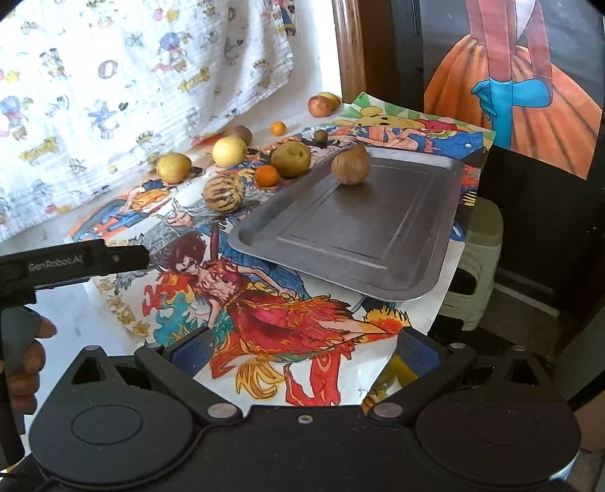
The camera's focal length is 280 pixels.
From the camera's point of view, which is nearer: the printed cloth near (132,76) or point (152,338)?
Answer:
Point (152,338)
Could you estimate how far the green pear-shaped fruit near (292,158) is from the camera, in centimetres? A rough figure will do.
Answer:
Around 36 cm
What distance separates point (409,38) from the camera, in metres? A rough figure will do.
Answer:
Around 0.63 m
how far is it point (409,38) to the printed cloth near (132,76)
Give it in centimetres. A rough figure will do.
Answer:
Around 78 cm
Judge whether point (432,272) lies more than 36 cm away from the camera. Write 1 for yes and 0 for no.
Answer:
0
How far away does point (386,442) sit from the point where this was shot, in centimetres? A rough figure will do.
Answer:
Around 4 cm
